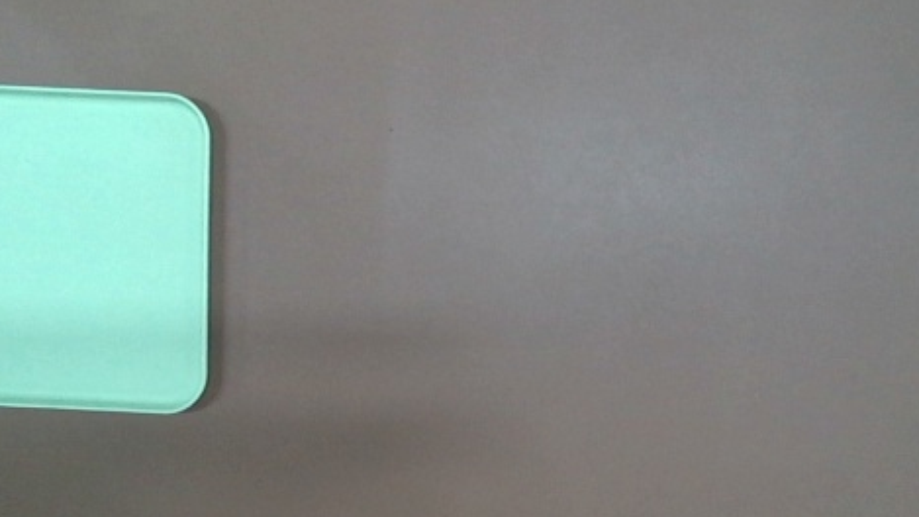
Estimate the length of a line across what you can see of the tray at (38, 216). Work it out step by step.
Real span ≈ 26.6 cm
Opposite edges: (27, 405), (39, 88)
Span in the image = √((39 - 27)² + (405 - 88)²) = 317 px
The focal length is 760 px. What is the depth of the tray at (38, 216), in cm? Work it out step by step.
Depth = focal length × real span / span in the image = 760 × 26.6 / 317 = 63.8 cm
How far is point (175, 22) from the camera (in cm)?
61.6
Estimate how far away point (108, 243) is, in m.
0.630
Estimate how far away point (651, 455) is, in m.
0.651
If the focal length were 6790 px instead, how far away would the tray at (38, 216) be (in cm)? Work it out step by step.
Depth = focal length × real span / span in the image = 6790 × 26.6 / 317 = 569.8 cm
